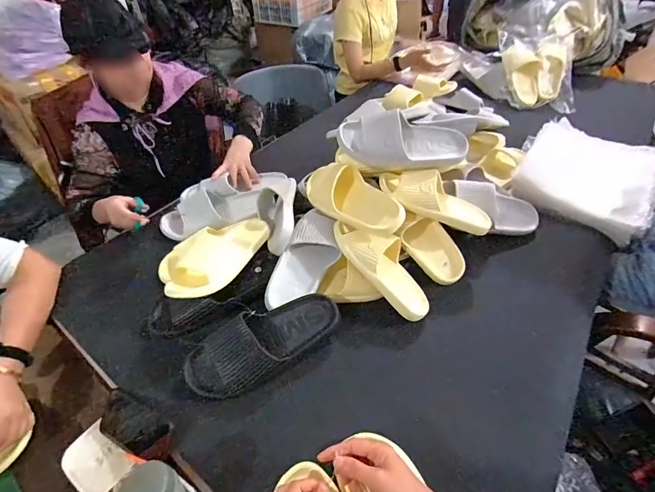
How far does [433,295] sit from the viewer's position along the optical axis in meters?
0.744

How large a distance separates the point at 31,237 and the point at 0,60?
0.858 meters

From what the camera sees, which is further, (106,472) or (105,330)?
(105,330)

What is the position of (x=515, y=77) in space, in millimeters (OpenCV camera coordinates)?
(665, -596, 1262)

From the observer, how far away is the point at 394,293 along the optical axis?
682 mm

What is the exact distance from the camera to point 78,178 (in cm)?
98.7

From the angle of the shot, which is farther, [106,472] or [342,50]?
[342,50]

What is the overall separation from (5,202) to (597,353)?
2.708 m

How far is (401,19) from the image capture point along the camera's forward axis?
233.4 centimetres

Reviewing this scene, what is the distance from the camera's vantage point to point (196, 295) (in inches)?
25.18

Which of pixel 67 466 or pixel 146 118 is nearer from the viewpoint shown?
pixel 67 466

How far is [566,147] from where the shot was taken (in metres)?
1.078

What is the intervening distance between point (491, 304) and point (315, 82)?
1.325 metres

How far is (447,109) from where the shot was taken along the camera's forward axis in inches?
46.60

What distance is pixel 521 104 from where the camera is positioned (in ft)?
4.165

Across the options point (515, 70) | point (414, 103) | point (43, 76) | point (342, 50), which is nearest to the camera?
point (414, 103)

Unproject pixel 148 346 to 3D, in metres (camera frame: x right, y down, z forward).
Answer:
(-0.327, 0.183, 0.653)

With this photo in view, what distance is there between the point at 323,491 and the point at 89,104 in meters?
1.068

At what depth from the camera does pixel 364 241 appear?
0.702m

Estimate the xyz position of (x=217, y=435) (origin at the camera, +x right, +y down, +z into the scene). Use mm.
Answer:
(-173, 297, 562)

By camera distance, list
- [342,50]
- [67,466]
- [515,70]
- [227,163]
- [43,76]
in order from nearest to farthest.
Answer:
1. [67,466]
2. [227,163]
3. [515,70]
4. [342,50]
5. [43,76]

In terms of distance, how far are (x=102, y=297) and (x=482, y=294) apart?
0.798 metres

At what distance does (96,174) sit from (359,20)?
1138 mm
